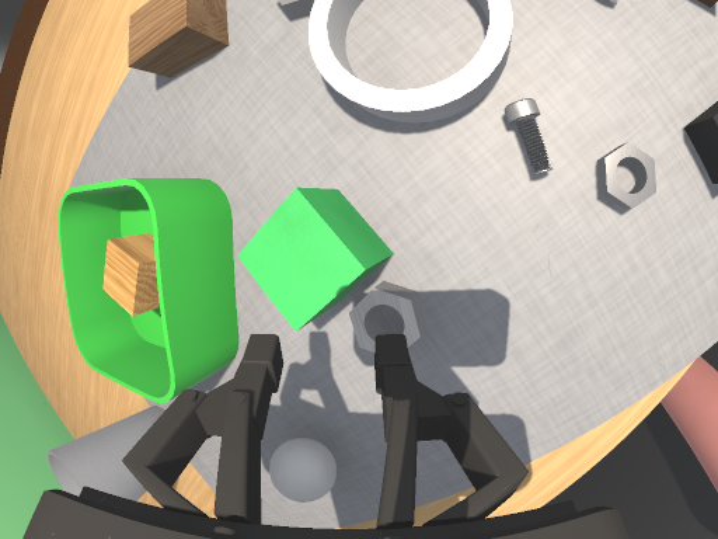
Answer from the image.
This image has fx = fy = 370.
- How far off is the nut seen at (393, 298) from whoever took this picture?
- It's about 17.0 centimeters away.
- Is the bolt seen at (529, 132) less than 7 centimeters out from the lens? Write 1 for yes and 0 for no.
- 0
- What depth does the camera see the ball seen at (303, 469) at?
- 18.9 centimeters.
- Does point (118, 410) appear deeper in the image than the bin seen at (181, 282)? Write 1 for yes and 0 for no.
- 1
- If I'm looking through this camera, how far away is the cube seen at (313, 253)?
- The cube seen at (313, 253) sits about 15.0 centimeters away.
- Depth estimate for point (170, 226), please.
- I'd estimate 16.7 centimeters.
